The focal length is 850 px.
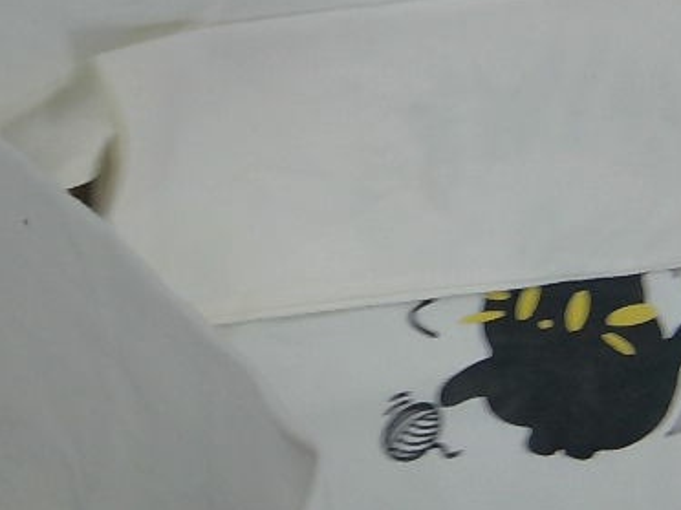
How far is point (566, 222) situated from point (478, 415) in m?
0.10

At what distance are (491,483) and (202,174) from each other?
0.21 meters

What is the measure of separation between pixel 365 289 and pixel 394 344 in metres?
0.03

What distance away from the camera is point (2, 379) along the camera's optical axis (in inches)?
9.06

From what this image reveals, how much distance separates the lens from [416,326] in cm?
38.0

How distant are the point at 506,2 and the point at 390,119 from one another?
0.07 meters

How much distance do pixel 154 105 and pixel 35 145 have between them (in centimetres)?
4.5

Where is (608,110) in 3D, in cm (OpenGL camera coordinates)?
(11.9, 6.4, -38.3)

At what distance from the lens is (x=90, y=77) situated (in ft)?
0.99

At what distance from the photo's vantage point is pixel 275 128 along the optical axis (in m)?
0.33

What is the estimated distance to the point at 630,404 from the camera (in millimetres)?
431

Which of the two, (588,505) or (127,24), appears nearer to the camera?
(127,24)

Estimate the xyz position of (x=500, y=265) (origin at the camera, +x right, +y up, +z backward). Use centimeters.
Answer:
(7.1, -0.5, -38.6)

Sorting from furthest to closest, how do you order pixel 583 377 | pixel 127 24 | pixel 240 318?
pixel 583 377, pixel 240 318, pixel 127 24

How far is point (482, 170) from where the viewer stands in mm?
372

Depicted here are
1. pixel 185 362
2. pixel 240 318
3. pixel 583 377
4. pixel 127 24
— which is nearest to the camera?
pixel 185 362

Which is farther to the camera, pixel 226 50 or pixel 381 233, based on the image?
pixel 381 233

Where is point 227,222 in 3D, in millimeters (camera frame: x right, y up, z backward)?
(-45, 13, -336)

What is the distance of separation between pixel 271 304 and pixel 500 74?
135 mm

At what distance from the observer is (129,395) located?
0.704 feet

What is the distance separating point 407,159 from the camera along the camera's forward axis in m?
0.36

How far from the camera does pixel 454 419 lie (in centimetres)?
39.9
